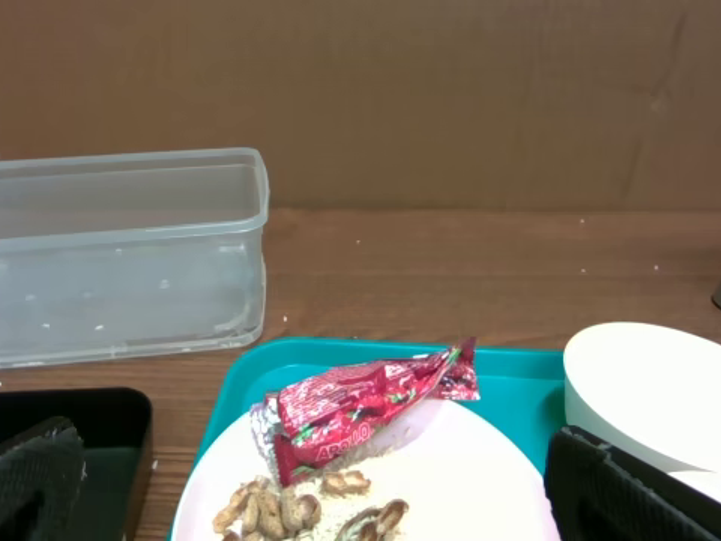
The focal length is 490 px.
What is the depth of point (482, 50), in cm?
51.5
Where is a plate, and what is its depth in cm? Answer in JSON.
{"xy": [472, 486], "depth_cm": 26.4}
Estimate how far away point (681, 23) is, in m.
0.495
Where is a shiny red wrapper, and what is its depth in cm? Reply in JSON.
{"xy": [316, 420], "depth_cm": 25.1}
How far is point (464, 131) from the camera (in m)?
0.559
